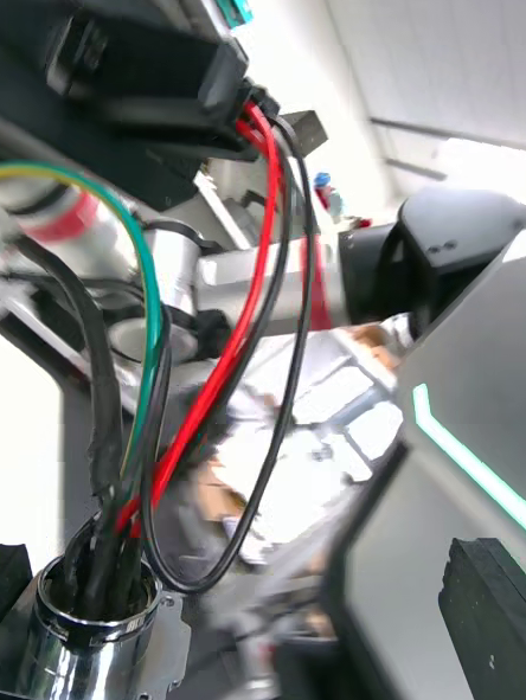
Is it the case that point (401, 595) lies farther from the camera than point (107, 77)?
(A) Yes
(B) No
A
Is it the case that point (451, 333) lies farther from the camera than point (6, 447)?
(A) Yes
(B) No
B
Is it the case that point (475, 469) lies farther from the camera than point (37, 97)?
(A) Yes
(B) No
A
